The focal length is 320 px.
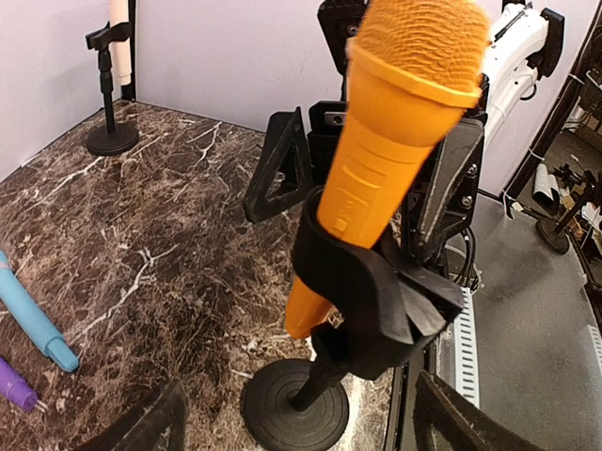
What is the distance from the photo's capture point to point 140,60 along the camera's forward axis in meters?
0.70

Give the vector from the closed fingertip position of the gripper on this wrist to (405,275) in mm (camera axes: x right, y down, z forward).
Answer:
(45, -33, 38)

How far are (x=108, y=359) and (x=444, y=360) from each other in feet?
1.31

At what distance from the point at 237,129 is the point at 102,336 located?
0.50m

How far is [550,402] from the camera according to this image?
32.1 centimetres

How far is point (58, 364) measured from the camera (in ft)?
0.82

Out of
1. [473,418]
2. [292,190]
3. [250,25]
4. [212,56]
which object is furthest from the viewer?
[212,56]

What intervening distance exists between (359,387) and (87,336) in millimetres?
310

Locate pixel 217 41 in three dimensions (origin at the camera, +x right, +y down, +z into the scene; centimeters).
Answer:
(-17.0, -41.8, 63.3)

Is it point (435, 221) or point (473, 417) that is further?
point (435, 221)

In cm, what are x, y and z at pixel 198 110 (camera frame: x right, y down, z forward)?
(-23.9, -29.5, 75.9)

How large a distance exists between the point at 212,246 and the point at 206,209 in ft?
0.24

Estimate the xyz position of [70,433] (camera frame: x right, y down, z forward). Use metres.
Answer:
(-0.219, 0.203, 0.218)

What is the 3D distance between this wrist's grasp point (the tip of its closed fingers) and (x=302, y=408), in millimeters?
213

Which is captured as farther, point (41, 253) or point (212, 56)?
point (212, 56)

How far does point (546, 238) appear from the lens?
1.957 ft

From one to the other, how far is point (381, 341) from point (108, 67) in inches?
22.89

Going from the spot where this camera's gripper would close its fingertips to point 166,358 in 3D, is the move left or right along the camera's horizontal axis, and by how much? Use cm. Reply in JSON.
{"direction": "left", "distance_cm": 13.8}

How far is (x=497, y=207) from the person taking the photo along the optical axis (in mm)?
659

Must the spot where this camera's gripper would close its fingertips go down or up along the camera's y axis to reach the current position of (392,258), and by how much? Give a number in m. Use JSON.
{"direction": "up", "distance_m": 0.040}

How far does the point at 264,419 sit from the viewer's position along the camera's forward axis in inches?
10.50

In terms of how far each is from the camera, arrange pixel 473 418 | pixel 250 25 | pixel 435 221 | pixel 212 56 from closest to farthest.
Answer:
1. pixel 473 418
2. pixel 435 221
3. pixel 250 25
4. pixel 212 56

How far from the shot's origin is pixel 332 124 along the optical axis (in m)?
0.22

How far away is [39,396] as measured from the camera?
0.23 m

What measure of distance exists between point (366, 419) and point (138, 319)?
275 mm

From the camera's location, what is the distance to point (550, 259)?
56.3 centimetres
